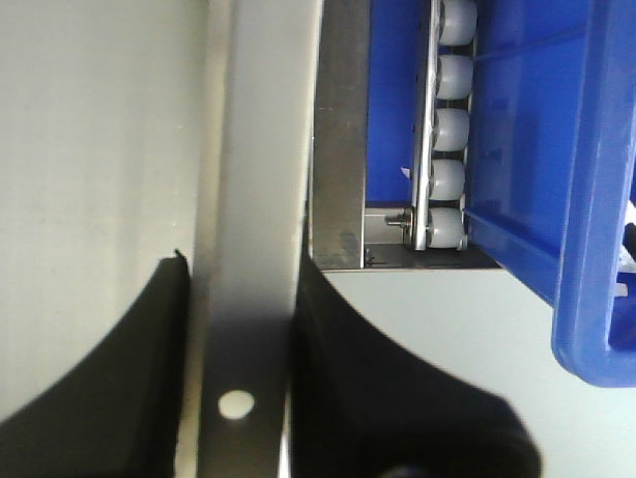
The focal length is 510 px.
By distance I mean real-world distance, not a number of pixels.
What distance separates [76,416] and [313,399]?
33mm

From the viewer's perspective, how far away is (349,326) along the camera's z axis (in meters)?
0.086

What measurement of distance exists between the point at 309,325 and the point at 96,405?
0.035m

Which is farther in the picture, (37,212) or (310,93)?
(37,212)

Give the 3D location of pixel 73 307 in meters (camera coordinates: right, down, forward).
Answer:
(-0.139, 0.039, 0.294)

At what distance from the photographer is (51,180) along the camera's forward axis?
28.2 cm

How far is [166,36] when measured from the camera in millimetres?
280

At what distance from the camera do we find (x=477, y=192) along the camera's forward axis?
0.336 meters

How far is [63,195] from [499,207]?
0.249m

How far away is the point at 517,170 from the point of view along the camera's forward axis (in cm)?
27.9

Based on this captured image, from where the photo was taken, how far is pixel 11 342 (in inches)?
11.49

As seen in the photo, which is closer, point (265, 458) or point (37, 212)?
point (265, 458)

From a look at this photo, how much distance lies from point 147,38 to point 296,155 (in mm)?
229

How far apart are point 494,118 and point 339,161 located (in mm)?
98

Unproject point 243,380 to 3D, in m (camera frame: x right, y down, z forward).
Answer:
(-0.013, 0.026, 0.094)

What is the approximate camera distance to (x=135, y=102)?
11.13 inches

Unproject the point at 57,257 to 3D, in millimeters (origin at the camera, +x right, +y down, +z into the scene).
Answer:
(-145, 10, 289)

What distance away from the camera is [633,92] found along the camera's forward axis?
16.6 cm

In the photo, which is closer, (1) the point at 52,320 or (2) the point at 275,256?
(2) the point at 275,256

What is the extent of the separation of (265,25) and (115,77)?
226 millimetres

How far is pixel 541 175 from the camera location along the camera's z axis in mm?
254
